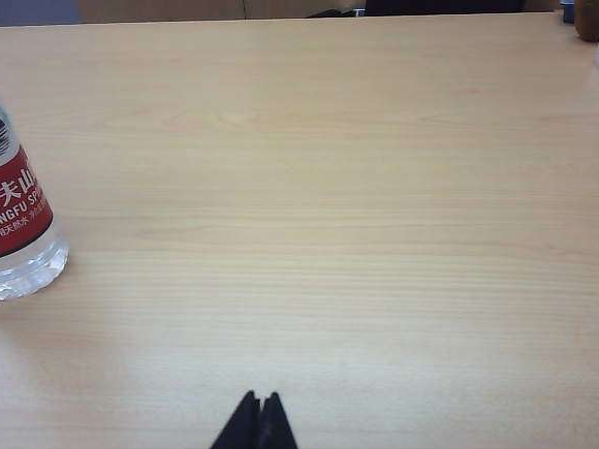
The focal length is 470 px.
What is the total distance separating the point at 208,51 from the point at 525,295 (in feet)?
1.923

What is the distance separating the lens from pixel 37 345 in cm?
26.9

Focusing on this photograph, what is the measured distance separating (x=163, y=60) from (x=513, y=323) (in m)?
0.601

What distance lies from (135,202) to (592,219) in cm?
34.2

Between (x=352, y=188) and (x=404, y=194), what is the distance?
4.1cm

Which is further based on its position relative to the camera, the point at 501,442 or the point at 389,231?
the point at 389,231

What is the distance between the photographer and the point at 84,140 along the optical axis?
47.9cm

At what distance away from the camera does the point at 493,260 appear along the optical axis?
0.301 meters

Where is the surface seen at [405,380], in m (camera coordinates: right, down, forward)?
(0.053, 0.078, 0.234)

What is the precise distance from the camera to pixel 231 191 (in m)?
0.388

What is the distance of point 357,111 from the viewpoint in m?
0.500

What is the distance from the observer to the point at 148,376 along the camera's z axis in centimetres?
24.6

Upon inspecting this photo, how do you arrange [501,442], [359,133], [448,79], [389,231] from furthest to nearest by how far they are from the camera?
1. [448,79]
2. [359,133]
3. [389,231]
4. [501,442]

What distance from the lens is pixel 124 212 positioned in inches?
14.64

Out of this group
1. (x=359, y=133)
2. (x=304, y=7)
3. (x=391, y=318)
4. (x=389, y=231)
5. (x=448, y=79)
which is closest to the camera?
(x=391, y=318)

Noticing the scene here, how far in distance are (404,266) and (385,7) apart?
1.126 metres

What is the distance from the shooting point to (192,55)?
69.3 centimetres

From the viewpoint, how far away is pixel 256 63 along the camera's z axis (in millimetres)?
646

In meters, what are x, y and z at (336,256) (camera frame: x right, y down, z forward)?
(0.025, 0.021, 0.314)

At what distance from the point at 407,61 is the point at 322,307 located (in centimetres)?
45.0

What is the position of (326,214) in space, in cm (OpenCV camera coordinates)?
(2.1, -0.8, 35.4)

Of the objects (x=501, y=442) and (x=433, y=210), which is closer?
(x=501, y=442)

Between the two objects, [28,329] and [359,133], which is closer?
[28,329]
